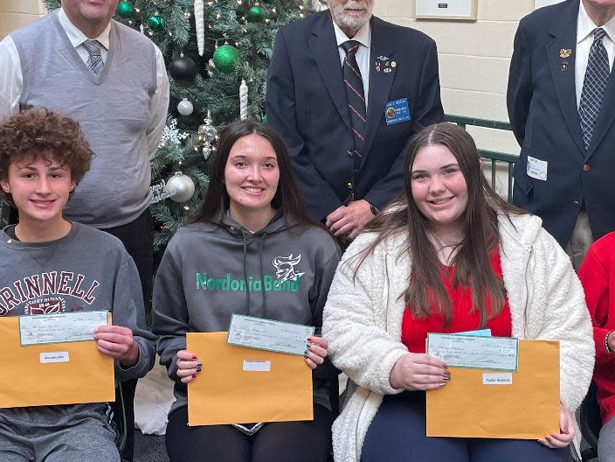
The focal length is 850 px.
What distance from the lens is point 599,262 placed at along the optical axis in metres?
2.30

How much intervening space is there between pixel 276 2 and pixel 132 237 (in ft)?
5.33

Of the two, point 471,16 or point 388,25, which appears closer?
point 388,25

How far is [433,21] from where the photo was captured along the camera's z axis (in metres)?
5.48

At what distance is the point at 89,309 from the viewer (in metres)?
2.29

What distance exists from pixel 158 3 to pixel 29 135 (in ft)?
5.46

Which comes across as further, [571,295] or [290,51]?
[290,51]

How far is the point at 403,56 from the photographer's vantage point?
2817 millimetres

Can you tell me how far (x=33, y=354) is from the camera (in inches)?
84.3

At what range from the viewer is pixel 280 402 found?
2220 mm

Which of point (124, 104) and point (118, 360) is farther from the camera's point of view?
point (124, 104)

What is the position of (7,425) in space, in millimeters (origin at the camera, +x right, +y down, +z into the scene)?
(-758, 492, 2201)

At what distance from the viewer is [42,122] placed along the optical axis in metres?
2.25

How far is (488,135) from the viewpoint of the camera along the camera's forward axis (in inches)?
207

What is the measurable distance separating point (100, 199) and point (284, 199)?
0.63 meters

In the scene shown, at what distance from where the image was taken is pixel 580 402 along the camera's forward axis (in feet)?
7.07

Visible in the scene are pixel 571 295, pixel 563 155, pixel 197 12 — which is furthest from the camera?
pixel 197 12

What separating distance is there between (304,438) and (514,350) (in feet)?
1.95

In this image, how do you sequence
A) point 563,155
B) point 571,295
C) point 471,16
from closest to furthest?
point 571,295 < point 563,155 < point 471,16

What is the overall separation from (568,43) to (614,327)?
0.95 metres

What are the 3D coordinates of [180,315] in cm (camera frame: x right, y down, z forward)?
(-36, 24, 242)

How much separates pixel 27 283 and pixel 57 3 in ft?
6.63

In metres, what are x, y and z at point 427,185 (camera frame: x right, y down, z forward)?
(0.32, -0.12, 2.24)
